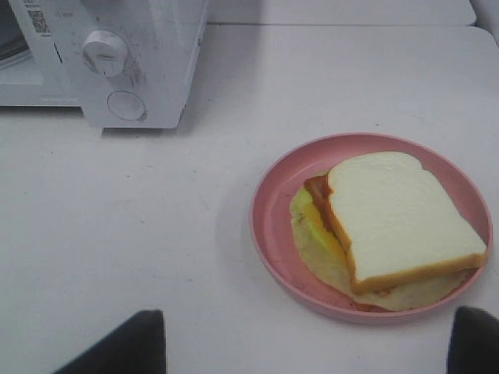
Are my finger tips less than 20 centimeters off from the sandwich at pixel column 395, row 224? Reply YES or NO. NO
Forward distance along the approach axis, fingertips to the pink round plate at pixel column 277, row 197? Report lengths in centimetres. 34.2 centimeters
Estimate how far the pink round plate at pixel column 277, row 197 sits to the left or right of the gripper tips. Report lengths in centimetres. 2.1 centimeters to the left
